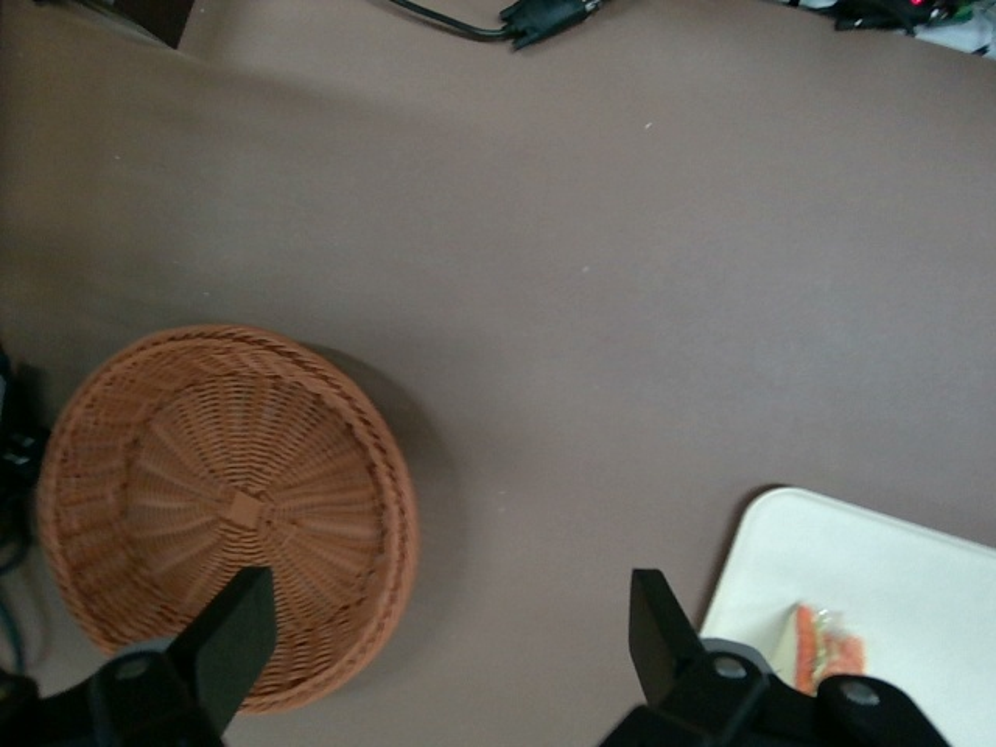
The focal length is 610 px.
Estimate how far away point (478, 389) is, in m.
0.467
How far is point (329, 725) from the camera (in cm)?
50.5
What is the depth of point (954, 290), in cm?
42.9
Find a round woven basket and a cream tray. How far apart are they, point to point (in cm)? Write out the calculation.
Round woven basket: pixel (226, 505), depth ≈ 47.7 cm
Cream tray: pixel (872, 584), depth ≈ 45.1 cm
Offset in the image plane ≈ 50.0 cm
Depth offset = 47.7 - 45.1 = 2.6 cm
Straight-line distance = √(offset in the image plane² + depth offset²) = √(50.0² + 2.6²) = 50.1 cm
